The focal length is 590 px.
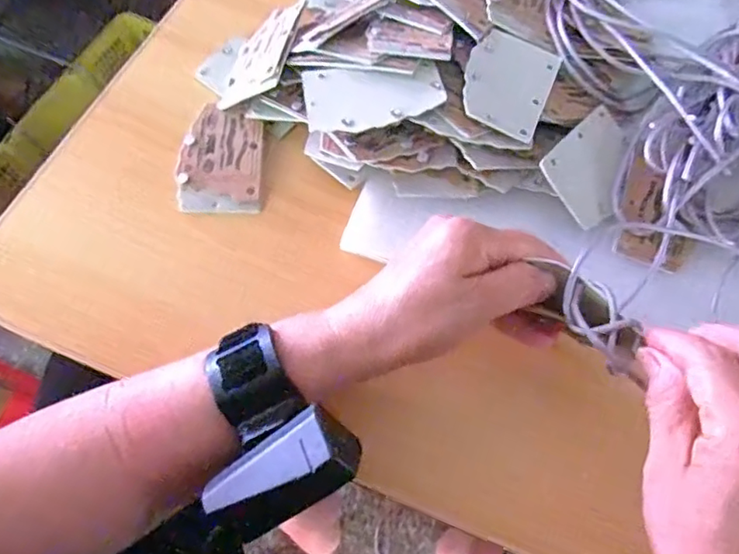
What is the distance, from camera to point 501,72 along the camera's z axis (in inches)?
14.87

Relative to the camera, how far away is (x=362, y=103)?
354 millimetres

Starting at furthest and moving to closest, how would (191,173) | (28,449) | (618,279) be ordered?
1. (191,173)
2. (618,279)
3. (28,449)

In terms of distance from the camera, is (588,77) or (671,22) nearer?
(588,77)

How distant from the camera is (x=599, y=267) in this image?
34.9 cm

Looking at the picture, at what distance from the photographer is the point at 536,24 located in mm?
403

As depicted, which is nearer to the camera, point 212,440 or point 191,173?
point 212,440

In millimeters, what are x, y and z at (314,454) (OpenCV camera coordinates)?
(-23, 75, 249)

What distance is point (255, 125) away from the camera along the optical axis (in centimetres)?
40.2

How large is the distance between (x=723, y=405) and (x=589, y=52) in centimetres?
27.4

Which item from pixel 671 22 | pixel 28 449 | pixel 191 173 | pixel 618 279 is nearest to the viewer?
pixel 28 449

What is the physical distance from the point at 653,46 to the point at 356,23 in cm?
21.6

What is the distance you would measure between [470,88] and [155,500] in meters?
0.292

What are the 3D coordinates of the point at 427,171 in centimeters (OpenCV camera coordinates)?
(3.7, -6.6, 36.9)

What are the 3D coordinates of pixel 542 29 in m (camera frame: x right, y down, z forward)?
(0.120, -0.172, 0.403)

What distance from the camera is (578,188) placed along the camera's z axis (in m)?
0.362

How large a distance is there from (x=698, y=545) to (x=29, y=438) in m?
0.294

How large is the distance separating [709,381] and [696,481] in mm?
40

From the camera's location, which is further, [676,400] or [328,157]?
[328,157]

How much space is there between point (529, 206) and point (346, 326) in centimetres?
15.5

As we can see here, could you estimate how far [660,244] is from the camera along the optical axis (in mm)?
353

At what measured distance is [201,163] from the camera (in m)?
0.394

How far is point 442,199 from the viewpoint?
1.222ft
